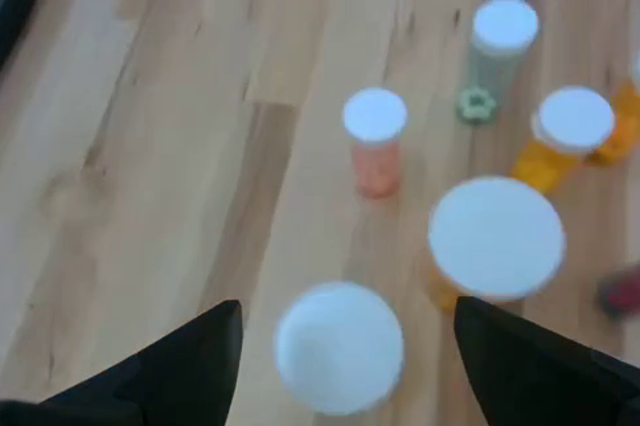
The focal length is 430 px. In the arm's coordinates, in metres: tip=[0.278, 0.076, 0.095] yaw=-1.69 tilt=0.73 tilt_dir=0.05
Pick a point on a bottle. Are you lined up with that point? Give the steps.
Bottle: pixel (574, 117)
Going straight down, the gripper lands at: (354, 340)
Error right in the image ≈ 0.088 m
Error up in the image ≈ 0.083 m
Image right, in the arm's axes = (cos(yaw), sin(yaw)) = (cos(-1.69), sin(-1.69)) = (-0.119, -0.993)
Image up, in the arm's axes = (-sin(yaw), cos(yaw)) = (0.993, -0.119)
Move = error right × image right + error up × image up = 0.088 × (-0.119, -0.993) + 0.083 × (0.993, -0.119) = (0.072, -0.097) m
Goal = tip + move = (0.278, 0.076) + (0.072, -0.097) = (0.350, -0.021) m
Length of the move = √(0.072² + (-0.097)²) = 0.121 m
Lined up (within 0.02 m)? 0.121 ≥ 0.02, so no
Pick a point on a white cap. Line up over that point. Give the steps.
White cap: pixel (495, 222)
Going straight down, the gripper lands at: (354, 340)
Error right in the image ≈ 0.051 m
Error up in the image ≈ 0.039 m
Image right, in the arm's axes = (cos(yaw), sin(yaw)) = (cos(-1.69), sin(-1.69)) = (-0.119, -0.993)
Image up, in the arm's axes = (-sin(yaw), cos(yaw)) = (0.993, -0.119)
Move = error right × image right + error up × image up = 0.051 × (-0.119, -0.993) + 0.039 × (0.993, -0.119) = (0.033, -0.055) m
Goal = tip + move = (0.278, 0.076) + (0.033, -0.055) = (0.311, 0.021) m
Length of the move = √(0.033² + (-0.055)²) = 0.064 m
Already lined up (within 0.02 m)? 0.064 ≥ 0.02, so no
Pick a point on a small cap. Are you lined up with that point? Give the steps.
Small cap: pixel (374, 106)
Going straight down, the gripper lands at: (354, 340)
Error right in the image ≈ 0.012 m
Error up in the image ≈ 0.096 m
Image right, in the arm's axes = (cos(yaw), sin(yaw)) = (cos(-1.69), sin(-1.69)) = (-0.119, -0.993)
Image up, in the arm's axes = (-sin(yaw), cos(yaw)) = (0.993, -0.119)
Move = error right × image right + error up × image up = 0.012 × (-0.119, -0.993) + 0.096 × (0.993, -0.119) = (0.094, -0.023) m
Goal = tip + move = (0.278, 0.076) + (0.094, -0.023) = (0.372, 0.053) m
Length of the move = √(0.094² + (-0.023)²) = 0.097 m
Lined up (within 0.02 m)? 0.097 ≥ 0.02, so no
